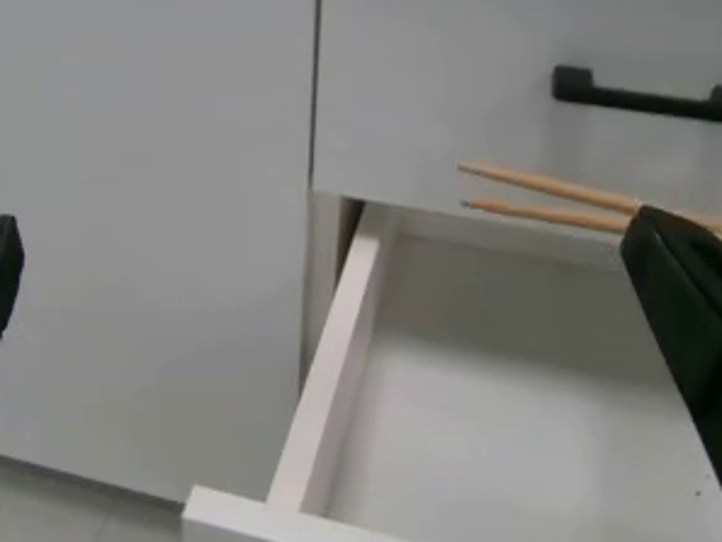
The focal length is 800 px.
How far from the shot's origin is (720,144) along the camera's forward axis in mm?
470

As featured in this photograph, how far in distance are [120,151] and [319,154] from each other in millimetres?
143

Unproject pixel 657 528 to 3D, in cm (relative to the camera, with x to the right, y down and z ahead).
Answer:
(20.5, 18.0, 57.3)

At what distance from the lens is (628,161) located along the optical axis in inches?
19.10

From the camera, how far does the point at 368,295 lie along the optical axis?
55.7cm

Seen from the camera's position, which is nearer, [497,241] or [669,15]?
[669,15]

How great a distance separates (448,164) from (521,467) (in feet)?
0.791

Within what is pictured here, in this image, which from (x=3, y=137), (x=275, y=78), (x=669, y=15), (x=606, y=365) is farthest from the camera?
(x=606, y=365)

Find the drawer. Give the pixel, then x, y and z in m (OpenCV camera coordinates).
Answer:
(324,375), at (-0.022, 0.063, 0.473)

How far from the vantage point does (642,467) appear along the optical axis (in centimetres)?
61.0

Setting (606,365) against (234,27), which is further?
(606,365)

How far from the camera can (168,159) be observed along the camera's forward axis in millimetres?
539

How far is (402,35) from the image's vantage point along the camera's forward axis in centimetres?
46.0

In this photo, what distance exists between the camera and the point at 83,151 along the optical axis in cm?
54.7

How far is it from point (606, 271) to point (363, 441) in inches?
11.53

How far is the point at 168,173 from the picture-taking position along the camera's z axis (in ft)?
1.792

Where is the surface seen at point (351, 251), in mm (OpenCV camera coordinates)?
(-8, -13, 550)

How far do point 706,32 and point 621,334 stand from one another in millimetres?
328
